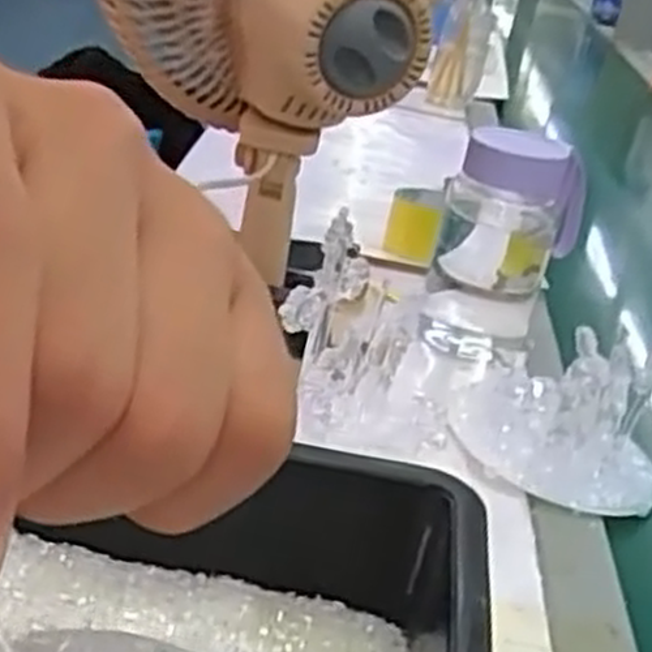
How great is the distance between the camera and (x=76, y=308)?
138 mm

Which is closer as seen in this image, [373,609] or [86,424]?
[86,424]

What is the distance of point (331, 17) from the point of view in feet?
1.783

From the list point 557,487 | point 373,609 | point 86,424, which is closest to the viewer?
point 86,424

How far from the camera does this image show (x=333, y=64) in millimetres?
555

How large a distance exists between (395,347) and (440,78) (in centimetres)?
95.8

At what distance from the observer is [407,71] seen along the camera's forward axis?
1.860 ft

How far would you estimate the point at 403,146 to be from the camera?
1249 millimetres

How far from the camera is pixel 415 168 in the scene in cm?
120.5

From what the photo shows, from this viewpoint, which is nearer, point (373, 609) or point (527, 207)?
point (373, 609)

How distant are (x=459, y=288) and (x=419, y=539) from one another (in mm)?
465

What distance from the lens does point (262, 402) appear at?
0.161 m

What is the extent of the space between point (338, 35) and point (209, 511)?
1.376 ft

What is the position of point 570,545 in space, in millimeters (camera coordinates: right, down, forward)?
(131, 118, 563)

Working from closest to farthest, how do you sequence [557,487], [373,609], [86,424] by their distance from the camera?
1. [86,424]
2. [373,609]
3. [557,487]

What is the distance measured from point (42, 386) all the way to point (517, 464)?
49.6cm

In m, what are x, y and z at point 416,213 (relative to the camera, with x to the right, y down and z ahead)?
(0.075, -0.094, 0.880)

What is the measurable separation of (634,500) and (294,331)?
8.58 inches

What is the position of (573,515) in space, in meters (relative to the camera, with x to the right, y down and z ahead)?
(0.136, 0.105, 0.577)

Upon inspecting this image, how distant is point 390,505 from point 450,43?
1.160 meters

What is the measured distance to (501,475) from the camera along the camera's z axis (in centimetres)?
59.1

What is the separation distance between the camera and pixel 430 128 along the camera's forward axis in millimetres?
1304
